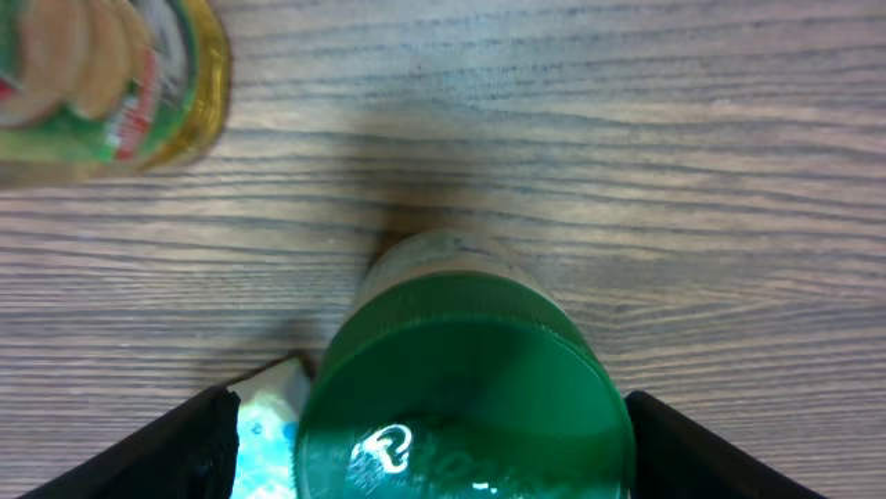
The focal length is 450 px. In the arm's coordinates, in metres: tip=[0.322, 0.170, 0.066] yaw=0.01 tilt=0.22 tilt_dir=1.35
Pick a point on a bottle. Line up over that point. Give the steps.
Bottle: pixel (115, 64)
Where the gripper would land: (438, 412)
Error right in the picture ≈ -0.069 m
Error up in the picture ≈ 0.072 m
Picture right, in the arm's axes = (cos(yaw), sin(yaw)) = (cos(0.01), sin(0.01)) = (1.000, 0.010)
Picture up, in the arm's axes = (-sin(yaw), cos(yaw)) = (-0.010, 1.000)
Move = error right × picture right + error up × picture up = -0.069 × (1.000, 0.010) + 0.072 × (-0.010, 1.000) = (-0.070, 0.071) m
Goal = tip + move = (0.322, 0.170) + (-0.070, 0.071) = (0.252, 0.241) m
Length of the move = √((-0.070)² + 0.071²) = 0.100 m
Already lined up (within 0.02 m)? 0.100 ≥ 0.02, so no
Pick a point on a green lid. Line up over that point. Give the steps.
Green lid: pixel (465, 406)
Where the gripper would land: (438, 412)
Error right in the picture ≈ 0.004 m
Error up in the picture ≈ 0.012 m
Picture right, in the arm's axes = (cos(yaw), sin(yaw)) = (cos(0.01), sin(0.01)) = (1.000, 0.010)
Picture up, in the arm's axes = (-sin(yaw), cos(yaw)) = (-0.010, 1.000)
Move = error right × picture right + error up × picture up = 0.004 × (1.000, 0.010) + 0.012 × (-0.010, 1.000) = (0.004, 0.012) m
Goal = tip + move = (0.322, 0.170) + (0.004, 0.012) = (0.326, 0.182) m
Length of the move = √(0.004² + 0.012²) = 0.013 m
Already lined up (within 0.02 m)? 0.013 < 0.02, so yes
